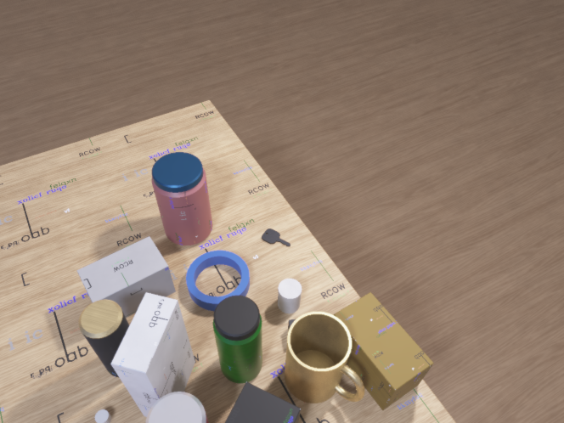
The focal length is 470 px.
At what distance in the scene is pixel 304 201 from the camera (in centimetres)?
194.9

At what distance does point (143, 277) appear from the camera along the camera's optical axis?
0.671 m

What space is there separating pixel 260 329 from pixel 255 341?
0.015m

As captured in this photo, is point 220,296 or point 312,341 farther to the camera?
point 220,296

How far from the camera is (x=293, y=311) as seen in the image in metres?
0.721

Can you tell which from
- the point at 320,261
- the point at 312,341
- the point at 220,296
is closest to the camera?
the point at 312,341

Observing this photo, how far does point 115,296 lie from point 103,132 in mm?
1730

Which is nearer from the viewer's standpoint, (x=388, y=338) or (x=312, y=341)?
(x=388, y=338)

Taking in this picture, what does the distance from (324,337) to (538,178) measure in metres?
1.803

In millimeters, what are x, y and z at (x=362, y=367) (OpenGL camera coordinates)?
(108, -211, -630)

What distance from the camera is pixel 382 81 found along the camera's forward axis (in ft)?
8.267

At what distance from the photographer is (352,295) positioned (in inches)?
29.48

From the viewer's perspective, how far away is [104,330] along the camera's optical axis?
55.2 centimetres

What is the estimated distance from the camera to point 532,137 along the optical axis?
2255 millimetres

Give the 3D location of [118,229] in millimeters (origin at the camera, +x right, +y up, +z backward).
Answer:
(-290, -32, -821)

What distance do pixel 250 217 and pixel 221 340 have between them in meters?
0.327

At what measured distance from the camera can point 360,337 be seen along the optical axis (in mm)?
617

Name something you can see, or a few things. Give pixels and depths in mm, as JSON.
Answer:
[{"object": "jar", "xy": [239, 338], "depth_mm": 542}, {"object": "box", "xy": [155, 352], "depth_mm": 492}]
